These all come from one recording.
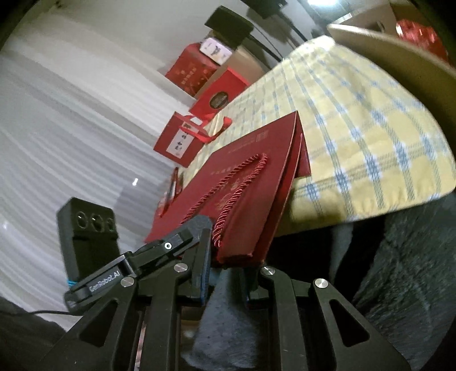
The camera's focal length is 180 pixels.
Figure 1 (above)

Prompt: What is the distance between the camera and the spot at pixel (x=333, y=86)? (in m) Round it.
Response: 0.16 metres

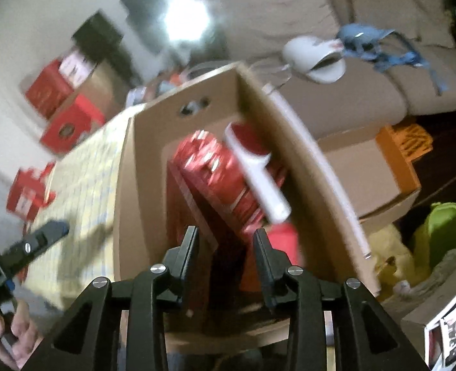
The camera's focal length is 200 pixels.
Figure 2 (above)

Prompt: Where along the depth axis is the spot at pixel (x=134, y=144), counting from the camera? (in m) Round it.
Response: 0.31 metres

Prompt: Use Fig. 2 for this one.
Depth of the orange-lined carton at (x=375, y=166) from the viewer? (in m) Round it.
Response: 0.52 metres

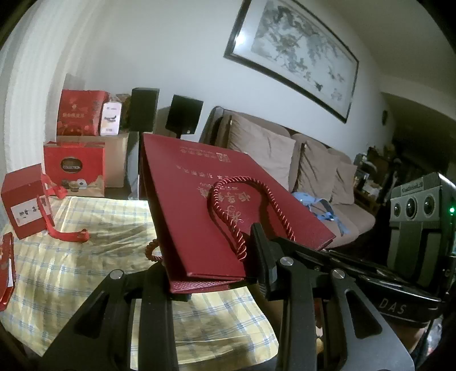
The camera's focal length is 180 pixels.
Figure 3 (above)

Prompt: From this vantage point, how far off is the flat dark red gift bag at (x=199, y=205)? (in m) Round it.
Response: 0.11 metres

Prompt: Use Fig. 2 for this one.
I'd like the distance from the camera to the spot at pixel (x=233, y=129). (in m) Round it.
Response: 0.32 metres

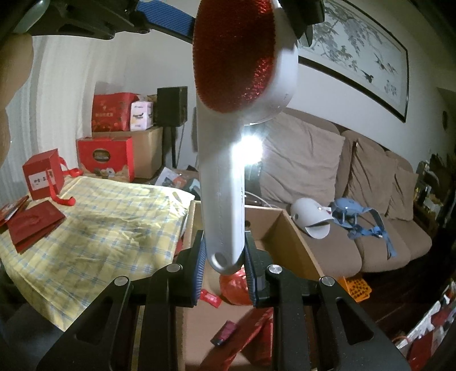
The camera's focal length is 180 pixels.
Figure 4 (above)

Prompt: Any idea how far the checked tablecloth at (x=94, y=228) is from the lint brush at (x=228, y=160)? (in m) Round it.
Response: 0.37 metres

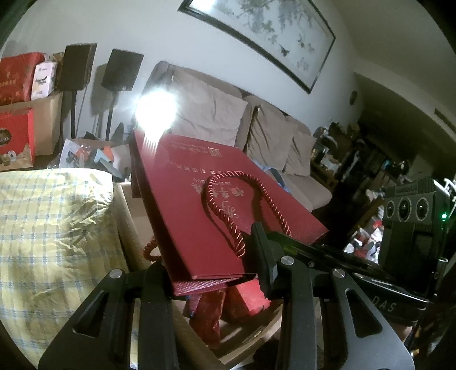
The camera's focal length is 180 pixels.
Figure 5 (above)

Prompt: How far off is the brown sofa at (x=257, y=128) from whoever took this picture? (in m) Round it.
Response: 1.27 metres

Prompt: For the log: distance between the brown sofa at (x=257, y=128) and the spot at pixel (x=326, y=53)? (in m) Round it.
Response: 1.57 metres

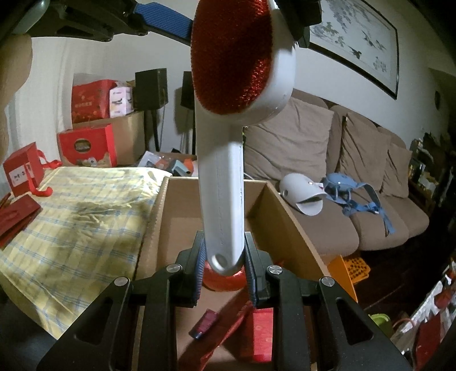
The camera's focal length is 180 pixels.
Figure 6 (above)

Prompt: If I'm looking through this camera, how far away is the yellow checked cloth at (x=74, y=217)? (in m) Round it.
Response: 0.25 metres

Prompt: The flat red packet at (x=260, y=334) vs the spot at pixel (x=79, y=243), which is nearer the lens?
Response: the flat red packet at (x=260, y=334)

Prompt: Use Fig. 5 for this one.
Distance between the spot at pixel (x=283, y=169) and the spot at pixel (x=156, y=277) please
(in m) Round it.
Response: 1.65 metres

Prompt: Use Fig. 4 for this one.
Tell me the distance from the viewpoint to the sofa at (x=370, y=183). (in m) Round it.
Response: 0.92 metres

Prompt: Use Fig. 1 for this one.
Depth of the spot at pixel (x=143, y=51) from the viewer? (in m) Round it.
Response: 0.81 metres

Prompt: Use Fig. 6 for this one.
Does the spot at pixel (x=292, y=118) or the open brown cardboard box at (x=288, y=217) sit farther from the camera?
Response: the spot at pixel (x=292, y=118)

